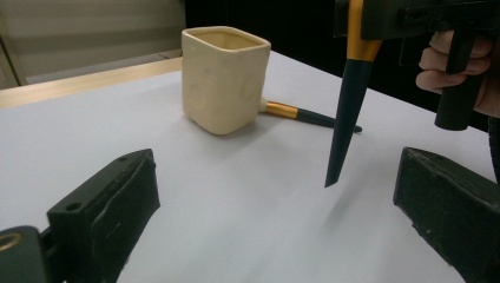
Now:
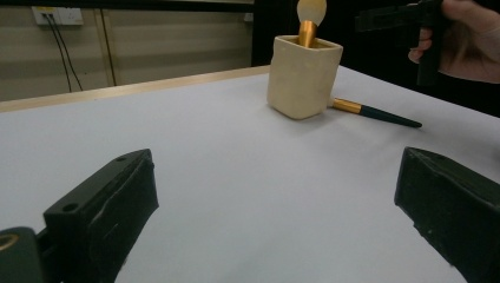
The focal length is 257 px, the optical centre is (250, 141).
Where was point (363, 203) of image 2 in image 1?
[299, 264]
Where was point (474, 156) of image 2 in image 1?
hidden
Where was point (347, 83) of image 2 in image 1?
[283, 77]
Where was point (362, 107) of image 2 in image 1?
[299, 112]
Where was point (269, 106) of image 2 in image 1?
[187, 118]
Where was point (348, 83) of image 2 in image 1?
[285, 77]
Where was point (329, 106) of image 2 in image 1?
[261, 112]
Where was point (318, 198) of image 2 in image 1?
[240, 269]
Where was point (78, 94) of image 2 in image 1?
out of view
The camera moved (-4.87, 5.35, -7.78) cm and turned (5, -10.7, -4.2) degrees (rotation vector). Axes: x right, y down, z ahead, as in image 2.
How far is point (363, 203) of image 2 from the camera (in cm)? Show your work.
Same point in image 1: (299, 264)
Lens distortion: small
With the camera's turn undone = (299, 264) rotated by (-5, 10.7, 4.2) degrees = (344, 306)
Shift in y = 306 - 203 = 103 px
Pixels from centre = 306 - 141 = 165 px
Depth = (focal length · move down - pixels from centre · move ahead) / shift = (257 · 5.35 - 165 · (-7.78)) / 103 = (1374.95 - (-1283.7)) / 103 = 2658.65 / 103 = 25.8 cm
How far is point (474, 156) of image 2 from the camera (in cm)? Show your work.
Same point in image 1: hidden, so can't triangulate
Depth by eye ≈ 35.7 cm
